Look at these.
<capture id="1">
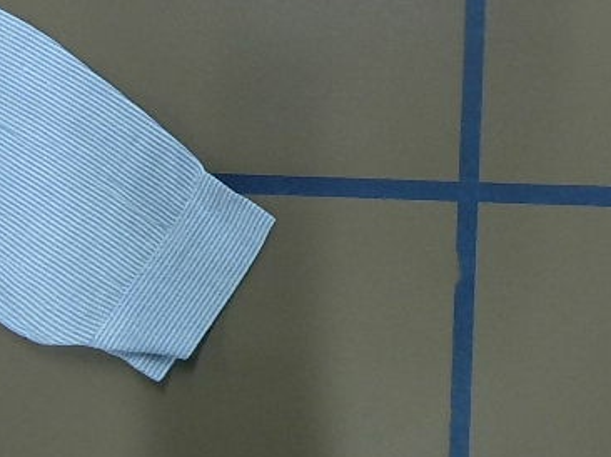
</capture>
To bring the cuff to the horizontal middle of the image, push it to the right.
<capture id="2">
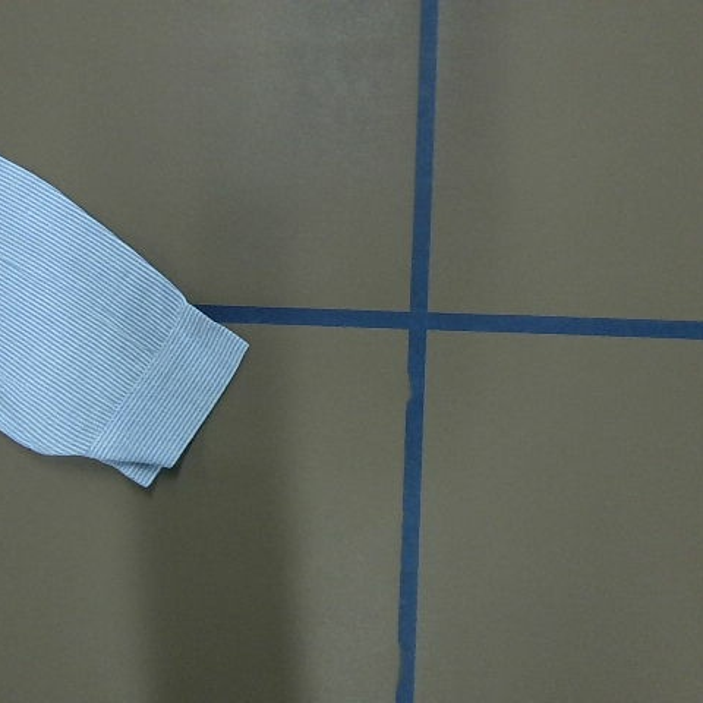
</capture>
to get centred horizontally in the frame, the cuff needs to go right.
